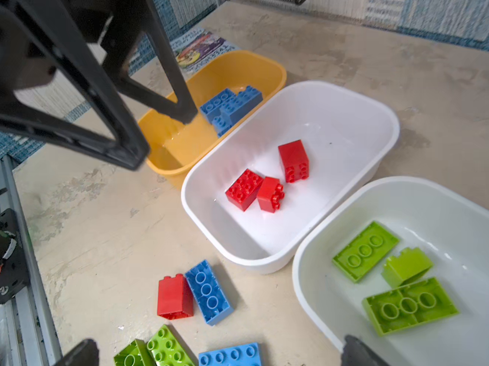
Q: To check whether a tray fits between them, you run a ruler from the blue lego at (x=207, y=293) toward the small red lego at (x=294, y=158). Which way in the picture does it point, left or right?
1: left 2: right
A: 2
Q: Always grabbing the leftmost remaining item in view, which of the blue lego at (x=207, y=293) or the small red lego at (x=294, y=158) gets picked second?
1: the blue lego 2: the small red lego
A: 2
